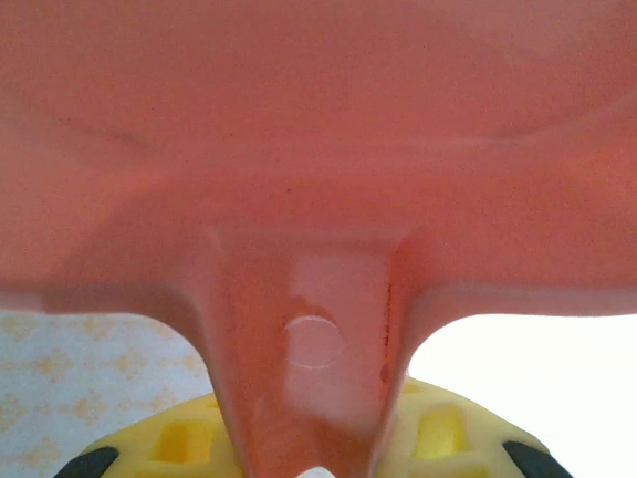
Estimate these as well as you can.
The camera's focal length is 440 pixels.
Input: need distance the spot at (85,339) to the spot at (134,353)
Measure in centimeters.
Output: Around 9 centimeters, point to point.
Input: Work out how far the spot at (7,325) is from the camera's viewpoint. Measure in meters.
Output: 0.70 meters, roughly.
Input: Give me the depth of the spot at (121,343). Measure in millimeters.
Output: The depth is 762 millimeters.
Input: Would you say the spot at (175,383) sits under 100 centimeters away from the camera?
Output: Yep.
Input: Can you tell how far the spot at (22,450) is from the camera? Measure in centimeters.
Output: Its depth is about 67 centimeters.
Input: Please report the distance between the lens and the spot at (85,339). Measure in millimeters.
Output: I'd estimate 742 millimeters.
